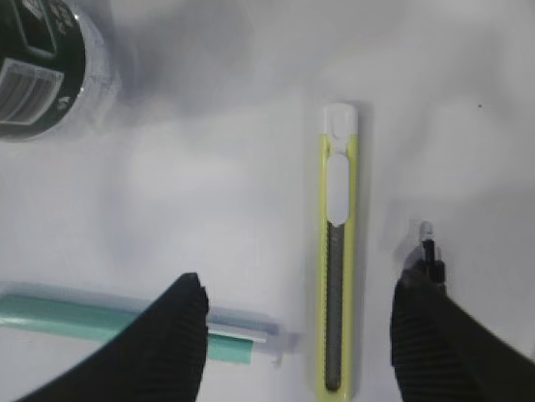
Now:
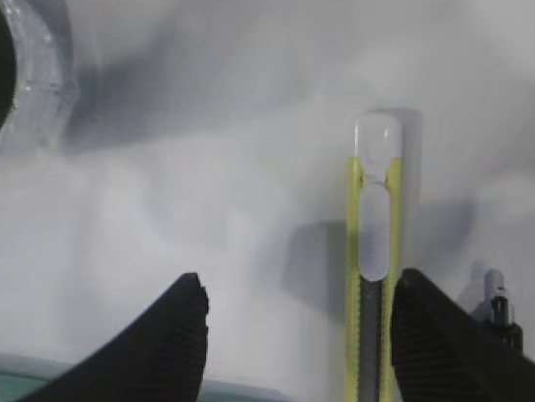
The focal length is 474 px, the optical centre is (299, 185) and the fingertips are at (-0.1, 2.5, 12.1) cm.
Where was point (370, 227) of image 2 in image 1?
[334, 185]
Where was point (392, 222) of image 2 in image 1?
[350, 182]
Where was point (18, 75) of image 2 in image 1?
[85, 68]
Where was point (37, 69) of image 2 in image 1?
[94, 65]
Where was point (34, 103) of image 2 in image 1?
[91, 91]
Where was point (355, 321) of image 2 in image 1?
[324, 256]
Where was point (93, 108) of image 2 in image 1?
[131, 95]
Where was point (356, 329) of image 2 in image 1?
[325, 263]
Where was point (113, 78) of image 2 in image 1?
[146, 72]
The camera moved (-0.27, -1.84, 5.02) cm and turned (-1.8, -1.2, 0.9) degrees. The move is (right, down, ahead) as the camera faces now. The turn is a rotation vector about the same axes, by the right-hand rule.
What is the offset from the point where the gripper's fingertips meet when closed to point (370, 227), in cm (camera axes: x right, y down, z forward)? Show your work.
Same point in image 1: (334, 185)
Lens distortion: small
Without the rotation = (334, 185) rotated by (1.8, 1.2, -0.9) degrees = (344, 169)
Parallax in y = 169 - 227 = -58 px
Pixels from centre = 169 - 185 = -16 px
Depth = (focal length · move down - pixels from centre · move ahead) / parallax = (474 · (-1.84) - (-16) · 5.02) / (-58) = (-872.16 - (-80.32)) / (-58) = -791.84 / (-58) = 13.7 cm
Right of the camera = (x - centre x) · depth / focal length = (370 - 299) · 13.7 / 474 = 2.1 cm
Down from the camera = (y - centre y) · depth / focal length = (227 - 185) · 13.7 / 474 = 1.2 cm
From the fingertips = (right, down, depth) - fingertips = (2.1, 1.2, 13.7) - (-0.1, 2.5, 12.1) = (2.2, -1.3, 1.6) cm
Between the fingers? no
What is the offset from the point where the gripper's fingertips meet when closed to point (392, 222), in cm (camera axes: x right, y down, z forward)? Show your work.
Same point in image 1: (350, 182)
Lens distortion: small
Without the rotation = (350, 182) rotated by (1.8, 1.2, -0.9) degrees = (360, 166)
Parallax in y = 166 - 222 = -56 px
Pixels from centre = 166 - 185 = -19 px
Depth = (focal length · move down - pixels from centre · move ahead) / parallax = (474 · (-1.84) - (-19) · 5.02) / (-56) = (-872.16 - (-95.38)) / (-56) = -776.78 / (-56) = 13.9 cm
Right of the camera = (x - centre x) · depth / focal length = (392 - 299) · 13.9 / 474 = 2.7 cm
Down from the camera = (y - centre y) · depth / focal length = (222 - 185) · 13.9 / 474 = 1.1 cm
From the fingertips = (right, down, depth) - fingertips = (2.7, 1.1, 13.9) - (-0.1, 2.5, 12.1) = (2.8, -1.4, 1.8) cm
Between the fingers? no
